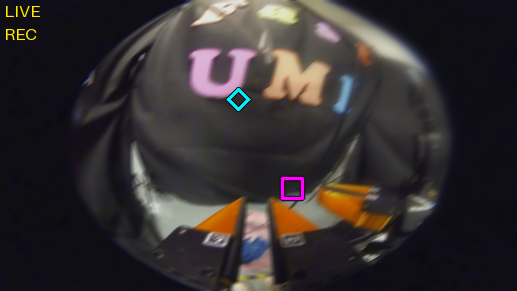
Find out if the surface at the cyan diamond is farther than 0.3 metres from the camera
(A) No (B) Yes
B
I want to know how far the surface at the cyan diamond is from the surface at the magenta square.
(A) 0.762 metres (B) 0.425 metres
A
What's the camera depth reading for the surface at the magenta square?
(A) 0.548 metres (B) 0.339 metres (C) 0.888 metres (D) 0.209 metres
C
